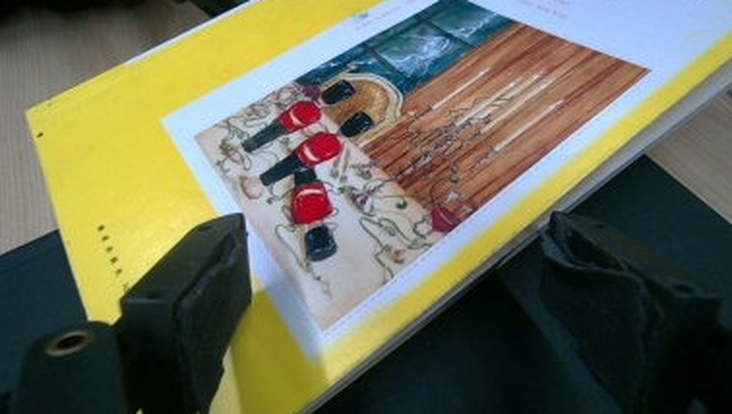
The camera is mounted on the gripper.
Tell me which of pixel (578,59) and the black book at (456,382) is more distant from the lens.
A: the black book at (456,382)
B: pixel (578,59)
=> B
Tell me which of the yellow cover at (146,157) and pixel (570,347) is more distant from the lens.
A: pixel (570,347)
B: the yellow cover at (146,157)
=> B
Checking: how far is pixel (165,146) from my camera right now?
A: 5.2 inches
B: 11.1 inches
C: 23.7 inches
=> A
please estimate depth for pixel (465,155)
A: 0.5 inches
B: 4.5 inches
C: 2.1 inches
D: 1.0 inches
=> B
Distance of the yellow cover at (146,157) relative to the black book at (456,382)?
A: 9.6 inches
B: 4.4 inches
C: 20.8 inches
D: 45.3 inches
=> B
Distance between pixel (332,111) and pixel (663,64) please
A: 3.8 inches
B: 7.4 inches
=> A
